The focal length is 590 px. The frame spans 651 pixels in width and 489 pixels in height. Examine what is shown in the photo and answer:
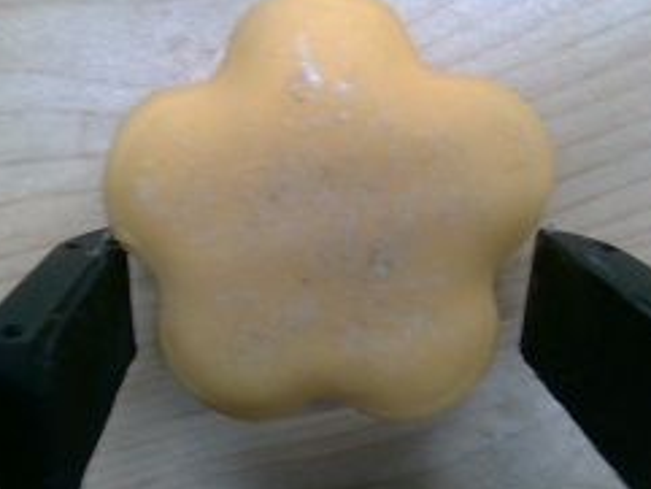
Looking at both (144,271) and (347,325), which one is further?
(144,271)

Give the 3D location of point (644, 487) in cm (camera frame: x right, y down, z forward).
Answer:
(3.7, 2.9, 7.2)

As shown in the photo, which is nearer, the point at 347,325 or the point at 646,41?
the point at 347,325

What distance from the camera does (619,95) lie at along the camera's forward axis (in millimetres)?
109

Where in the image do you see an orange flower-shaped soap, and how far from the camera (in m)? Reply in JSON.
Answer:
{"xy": [328, 203], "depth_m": 0.072}

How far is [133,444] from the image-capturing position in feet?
0.38

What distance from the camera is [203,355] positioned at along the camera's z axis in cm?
8.2

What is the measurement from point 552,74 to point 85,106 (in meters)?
0.09

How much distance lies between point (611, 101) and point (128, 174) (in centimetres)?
8.4

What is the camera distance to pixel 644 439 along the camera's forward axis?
0.07 metres

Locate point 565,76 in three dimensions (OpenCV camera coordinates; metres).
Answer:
(0.042, -0.030, 0.108)

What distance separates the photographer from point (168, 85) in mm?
108

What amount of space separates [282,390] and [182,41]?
0.217ft

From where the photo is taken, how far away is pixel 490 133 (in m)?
0.07

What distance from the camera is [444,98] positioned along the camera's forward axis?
75 millimetres

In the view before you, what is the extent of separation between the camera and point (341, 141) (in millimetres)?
71
